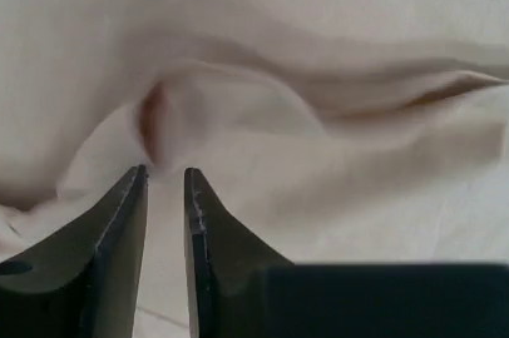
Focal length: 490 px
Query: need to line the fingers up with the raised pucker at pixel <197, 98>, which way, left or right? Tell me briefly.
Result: Right!
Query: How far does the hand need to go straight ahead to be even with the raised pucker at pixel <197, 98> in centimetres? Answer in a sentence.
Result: It's 4.8cm.
